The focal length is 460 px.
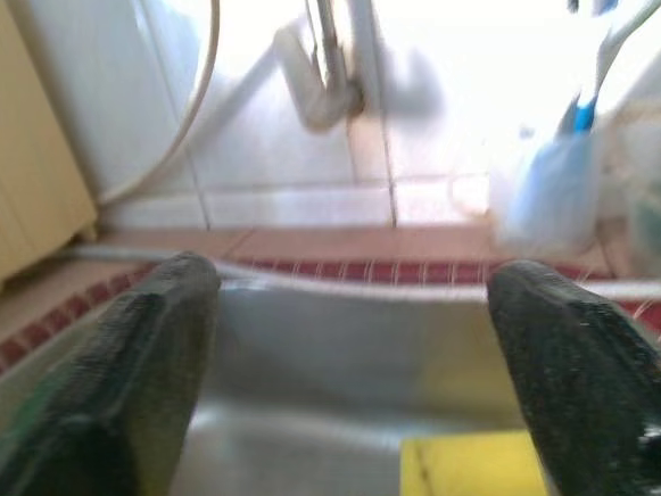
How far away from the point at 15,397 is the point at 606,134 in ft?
1.331

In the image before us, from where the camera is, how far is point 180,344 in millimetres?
76

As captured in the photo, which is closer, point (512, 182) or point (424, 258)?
point (512, 182)

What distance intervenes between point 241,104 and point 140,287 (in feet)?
1.116

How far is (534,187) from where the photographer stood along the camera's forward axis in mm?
273

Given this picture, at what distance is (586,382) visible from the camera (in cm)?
6.8

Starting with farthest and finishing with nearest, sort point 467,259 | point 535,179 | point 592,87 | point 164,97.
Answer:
point 164,97
point 467,259
point 535,179
point 592,87

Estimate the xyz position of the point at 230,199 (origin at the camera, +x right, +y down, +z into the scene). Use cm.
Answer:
(-9.5, -4.6, 43.4)

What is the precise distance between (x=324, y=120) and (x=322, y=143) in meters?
0.085

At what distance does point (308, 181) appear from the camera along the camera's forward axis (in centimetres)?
39.8

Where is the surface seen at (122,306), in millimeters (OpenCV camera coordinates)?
(-32, 9, 69)

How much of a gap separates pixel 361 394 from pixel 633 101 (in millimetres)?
277

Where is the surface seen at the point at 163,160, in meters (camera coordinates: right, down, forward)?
(-0.157, -0.082, 0.428)

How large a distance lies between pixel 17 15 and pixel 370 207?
0.370 metres

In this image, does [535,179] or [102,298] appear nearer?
[535,179]

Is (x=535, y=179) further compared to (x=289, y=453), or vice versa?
(x=289, y=453)

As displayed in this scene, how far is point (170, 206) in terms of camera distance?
1.513 ft

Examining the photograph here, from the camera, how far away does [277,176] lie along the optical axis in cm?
40.6

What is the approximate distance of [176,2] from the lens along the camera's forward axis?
368 mm

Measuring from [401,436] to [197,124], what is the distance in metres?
0.315

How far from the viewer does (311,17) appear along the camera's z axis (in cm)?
30.8

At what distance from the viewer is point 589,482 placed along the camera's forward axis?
68 millimetres

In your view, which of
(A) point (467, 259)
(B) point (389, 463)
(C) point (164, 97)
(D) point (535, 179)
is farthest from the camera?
(C) point (164, 97)
